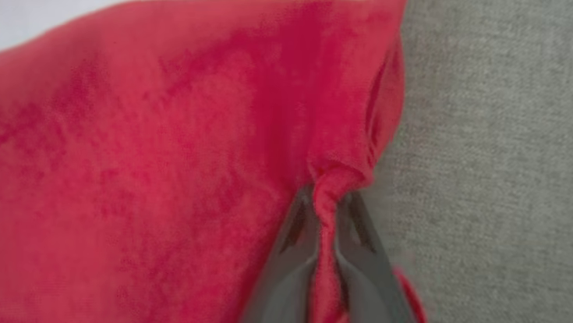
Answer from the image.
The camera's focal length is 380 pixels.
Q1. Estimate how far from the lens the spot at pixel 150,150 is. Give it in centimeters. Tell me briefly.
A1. The spot at pixel 150,150 sits 10.3 centimetres from the camera.

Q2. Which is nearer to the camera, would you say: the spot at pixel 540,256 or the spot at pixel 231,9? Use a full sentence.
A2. Between the spot at pixel 540,256 and the spot at pixel 231,9, the lens is nearest to the spot at pixel 540,256.

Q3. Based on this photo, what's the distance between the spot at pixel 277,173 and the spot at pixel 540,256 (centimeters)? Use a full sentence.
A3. The Euclidean distance from the spot at pixel 277,173 to the spot at pixel 540,256 measures 6.8 centimetres.

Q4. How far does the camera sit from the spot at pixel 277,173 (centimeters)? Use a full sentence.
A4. Looking through the camera, the spot at pixel 277,173 is about 9.9 centimetres away.

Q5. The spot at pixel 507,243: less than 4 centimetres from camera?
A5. no

